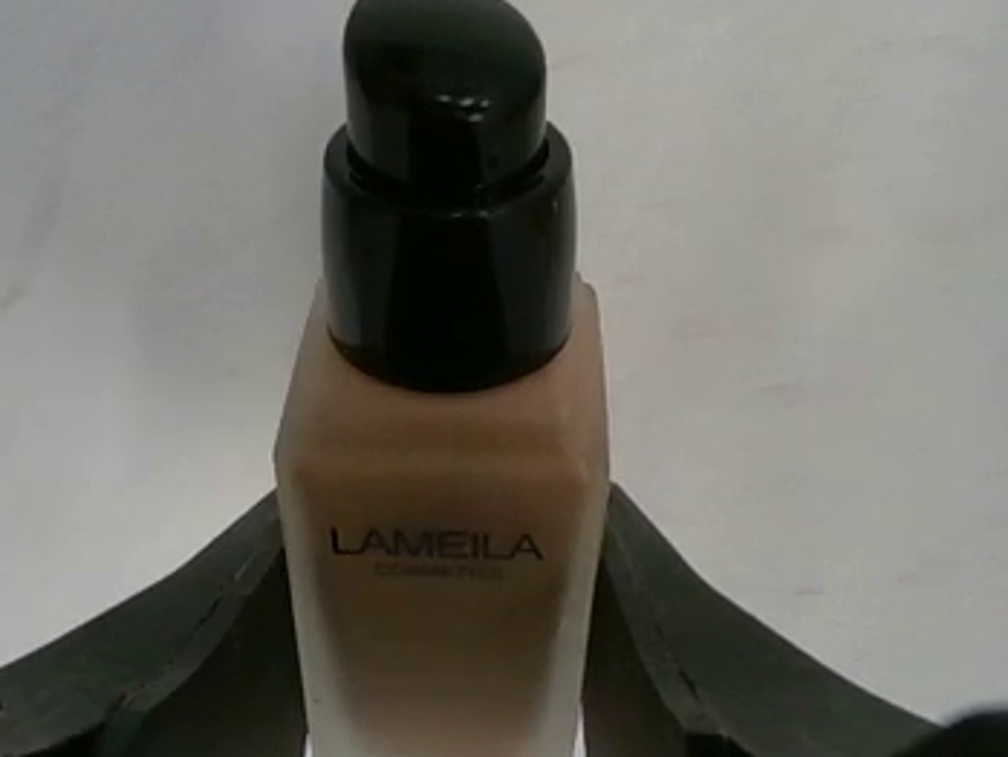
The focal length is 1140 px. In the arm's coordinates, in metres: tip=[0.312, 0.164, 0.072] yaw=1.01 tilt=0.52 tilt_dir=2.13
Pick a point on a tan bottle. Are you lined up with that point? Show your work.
Tan bottle: at (437, 553)
Where the gripper would land: (452, 507)
Gap right in the picture ≈ -0.008 m
Gap up in the picture ≈ 0.016 m, ignoring height (the point only appears below the landing spot because of the viewpoint)
Picture right, in the arm's axes = (cos(yaw), sin(yaw)) = (cos(1.01), sin(1.01)) = (0.532, 0.847)
Picture up, in the arm's axes = (-sin(yaw), cos(yaw)) = (-0.847, 0.532)
Move = gap right × picture right + gap up × picture up = -0.008 × (0.532, 0.847) + 0.016 × (-0.847, 0.532) = (-0.018, 0.002) m
New position = tip + move = (0.312, 0.164) + (-0.018, 0.002) = (0.294, 0.166) m
Length of the move = √((-0.018)² + 0.002²) = 0.018 m
Lined up (within 0.02 m)? 0.018 < 0.02, so yes
